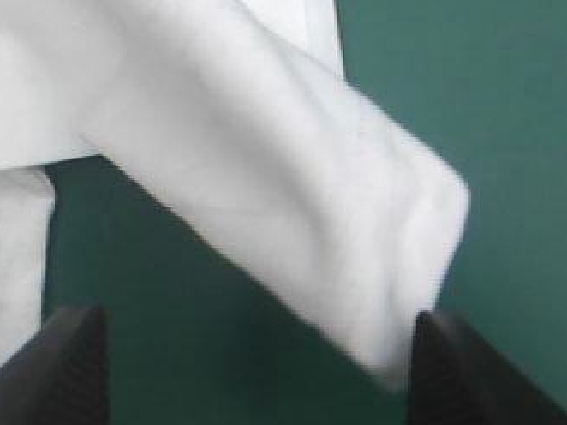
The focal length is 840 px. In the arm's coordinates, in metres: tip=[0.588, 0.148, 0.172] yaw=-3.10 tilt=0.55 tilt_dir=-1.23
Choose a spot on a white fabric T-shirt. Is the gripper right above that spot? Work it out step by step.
White fabric T-shirt: pixel (47, 31)
Where the gripper would land: (311, 336)
Gap right in the picture ≈ -0.055 m
Gap up in the picture ≈ 0.066 m
Picture right, in the arm's axes = (cos(yaw), sin(yaw)) = (cos(-3.10), sin(-3.10)) = (-0.999, -0.042)
Picture up, in the arm's axes = (-sin(yaw), cos(yaw)) = (0.042, -0.999)
Move = gap right × picture right + gap up × picture up = -0.055 × (-0.999, -0.042) + 0.066 × (0.042, -0.999) = (0.058, -0.064) m
Goal = tip + move = (0.588, 0.148) + (0.058, -0.064) = (0.646, 0.084) m
Distance to move = √(0.058² + (-0.064)²) = 0.086 m
Lined up (within 0.02 m)? 0.086 ≥ 0.02, so no
